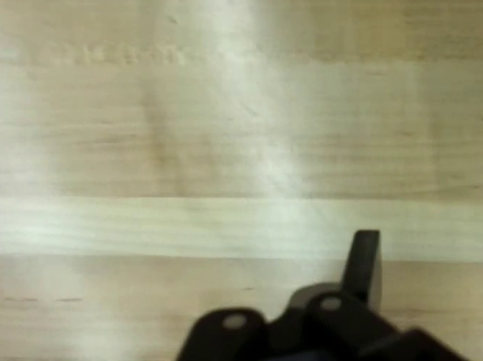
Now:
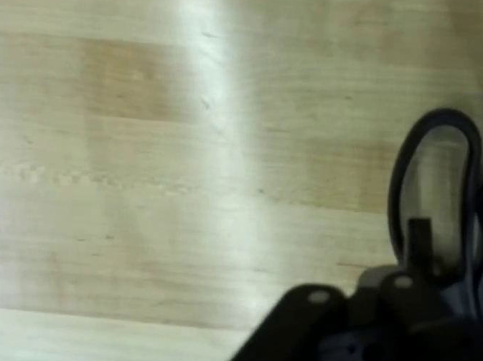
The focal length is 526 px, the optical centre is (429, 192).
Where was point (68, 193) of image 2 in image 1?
[212, 71]
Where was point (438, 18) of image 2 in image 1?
out of view
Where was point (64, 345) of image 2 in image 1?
[219, 229]
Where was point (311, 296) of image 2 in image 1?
on the gripper
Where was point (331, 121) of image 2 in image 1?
out of view
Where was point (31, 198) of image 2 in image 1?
[176, 81]
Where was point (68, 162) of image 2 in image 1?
[209, 39]
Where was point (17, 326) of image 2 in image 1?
[173, 214]
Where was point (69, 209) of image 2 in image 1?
[214, 89]
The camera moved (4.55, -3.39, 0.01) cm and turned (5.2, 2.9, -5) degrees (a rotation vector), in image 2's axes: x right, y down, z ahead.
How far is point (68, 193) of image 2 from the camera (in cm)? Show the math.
In image 1: (212, 71)
Lens distortion: small
With the camera's turn undone = (212, 71) rotated by (-5.2, -2.9, 5) degrees = (194, 99)
Disparity in x = 194 - 68 = 126 px
Pixels from centre = 194 - 429 = -235 px
Depth = (focal length * move right - pixels from centre * move ahead) / disparity = (526 * 4.55 - (-235) * 0.01) / 126 = (2393.3 - (-2.35)) / 126 = 2395.65 / 126 = 19.0 cm
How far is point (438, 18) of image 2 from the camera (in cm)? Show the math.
In image 1: out of view, so can't triangulate
Estimated depth ≈ 17.2 cm
